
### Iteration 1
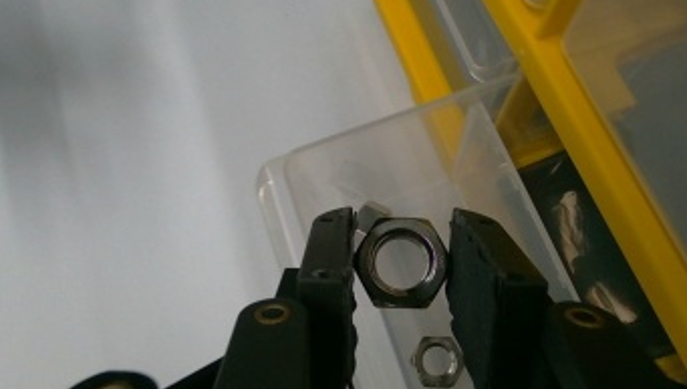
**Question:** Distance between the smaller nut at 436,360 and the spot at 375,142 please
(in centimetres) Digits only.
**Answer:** 11.0

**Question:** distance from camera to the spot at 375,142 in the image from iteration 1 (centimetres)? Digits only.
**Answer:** 15.7


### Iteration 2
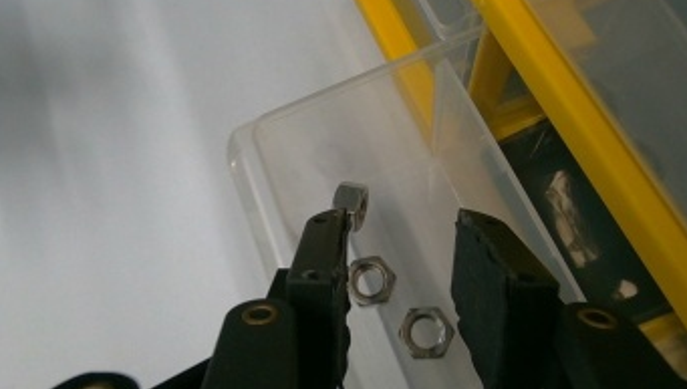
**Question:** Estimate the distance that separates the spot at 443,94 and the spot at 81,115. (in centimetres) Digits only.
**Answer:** 23.9

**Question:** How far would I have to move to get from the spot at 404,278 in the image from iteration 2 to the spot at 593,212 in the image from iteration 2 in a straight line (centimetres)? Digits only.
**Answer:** 10.4

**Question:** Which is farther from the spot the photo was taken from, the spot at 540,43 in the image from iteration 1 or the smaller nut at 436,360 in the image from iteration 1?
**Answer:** smaller nut at 436,360 in the image from iteration 1

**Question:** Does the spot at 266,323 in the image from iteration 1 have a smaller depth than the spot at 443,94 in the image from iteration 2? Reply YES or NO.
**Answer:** YES.

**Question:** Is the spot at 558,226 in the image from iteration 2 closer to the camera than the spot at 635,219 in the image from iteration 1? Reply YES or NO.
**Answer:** NO.

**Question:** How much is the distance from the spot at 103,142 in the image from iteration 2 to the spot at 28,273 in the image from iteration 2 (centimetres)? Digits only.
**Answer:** 8.6

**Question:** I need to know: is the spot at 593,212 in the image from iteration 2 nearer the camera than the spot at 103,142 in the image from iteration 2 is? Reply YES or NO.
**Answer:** YES.

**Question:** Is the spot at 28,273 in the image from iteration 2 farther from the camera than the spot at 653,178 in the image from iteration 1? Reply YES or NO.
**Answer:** YES.

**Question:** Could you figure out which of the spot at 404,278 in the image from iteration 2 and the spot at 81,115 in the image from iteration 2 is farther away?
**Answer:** spot at 81,115 in the image from iteration 2

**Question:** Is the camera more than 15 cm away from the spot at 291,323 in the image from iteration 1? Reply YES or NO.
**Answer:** NO.

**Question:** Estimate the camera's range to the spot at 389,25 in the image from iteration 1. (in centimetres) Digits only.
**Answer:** 25.3

